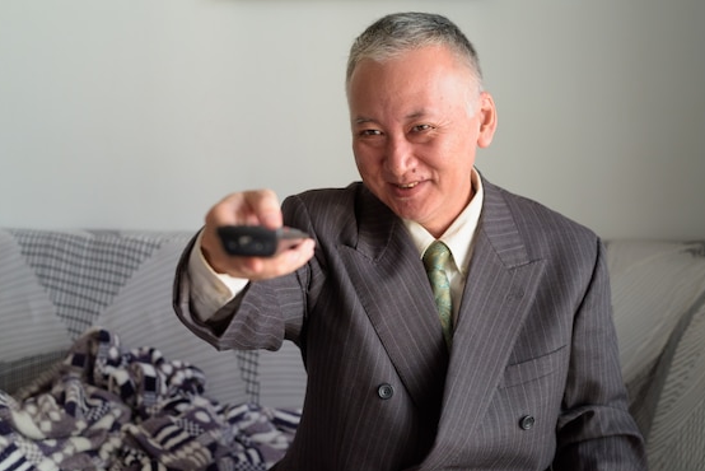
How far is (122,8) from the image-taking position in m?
2.37

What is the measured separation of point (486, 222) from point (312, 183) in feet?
3.52

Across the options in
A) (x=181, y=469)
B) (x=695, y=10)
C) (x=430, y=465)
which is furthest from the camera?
(x=695, y=10)

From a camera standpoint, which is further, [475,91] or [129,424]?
[129,424]

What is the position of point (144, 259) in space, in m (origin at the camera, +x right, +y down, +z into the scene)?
(-0.50, 0.06, 2.25)

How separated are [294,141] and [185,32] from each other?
15.2 inches

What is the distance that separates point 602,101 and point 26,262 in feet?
4.75

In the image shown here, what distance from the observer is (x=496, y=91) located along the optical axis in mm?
2279

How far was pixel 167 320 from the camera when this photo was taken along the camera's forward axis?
2.21 meters

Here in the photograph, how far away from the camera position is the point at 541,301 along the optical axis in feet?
4.44

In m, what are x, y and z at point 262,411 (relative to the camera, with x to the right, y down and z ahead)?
(-0.20, 0.40, 2.13)

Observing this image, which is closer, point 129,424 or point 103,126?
point 129,424

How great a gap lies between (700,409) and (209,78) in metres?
1.39

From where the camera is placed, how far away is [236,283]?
111cm

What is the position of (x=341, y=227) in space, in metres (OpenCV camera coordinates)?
(-0.02, -0.01, 1.35)

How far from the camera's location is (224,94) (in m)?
2.38

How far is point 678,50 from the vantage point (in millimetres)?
2207

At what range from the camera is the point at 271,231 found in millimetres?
972

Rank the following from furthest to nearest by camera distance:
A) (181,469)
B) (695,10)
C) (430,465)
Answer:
(695,10) → (181,469) → (430,465)

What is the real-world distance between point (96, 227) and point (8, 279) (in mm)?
288

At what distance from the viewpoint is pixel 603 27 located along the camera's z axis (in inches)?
87.6

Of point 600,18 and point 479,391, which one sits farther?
point 600,18

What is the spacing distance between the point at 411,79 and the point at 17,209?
5.26 feet
